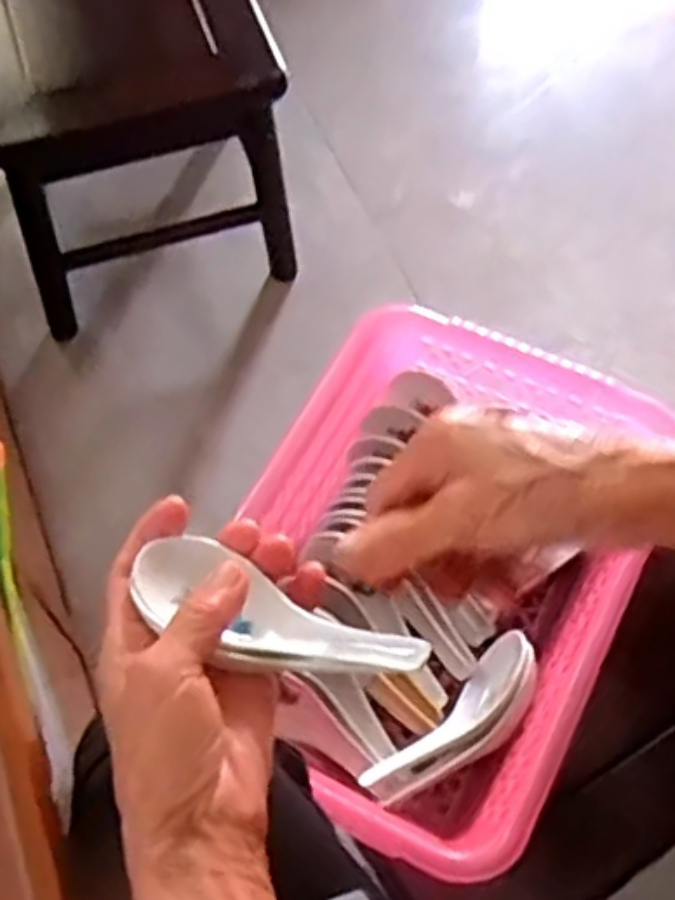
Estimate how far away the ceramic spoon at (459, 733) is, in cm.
56.6
